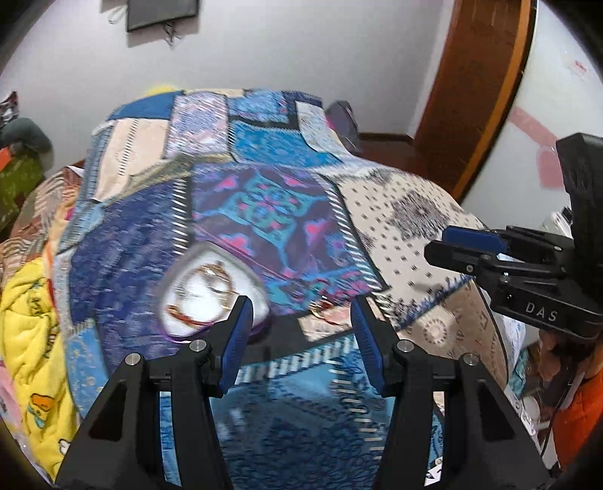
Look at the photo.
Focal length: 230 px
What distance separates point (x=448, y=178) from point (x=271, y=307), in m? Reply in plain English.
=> approx 2.036 m
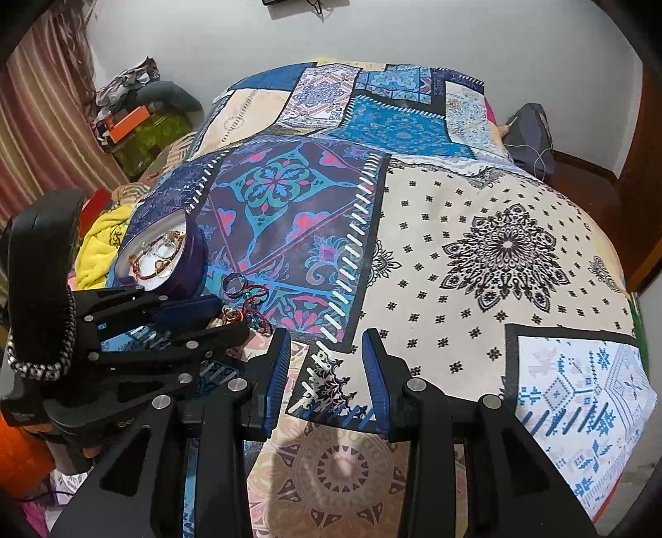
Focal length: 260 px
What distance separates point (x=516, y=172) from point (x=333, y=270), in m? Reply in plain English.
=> approx 0.244 m
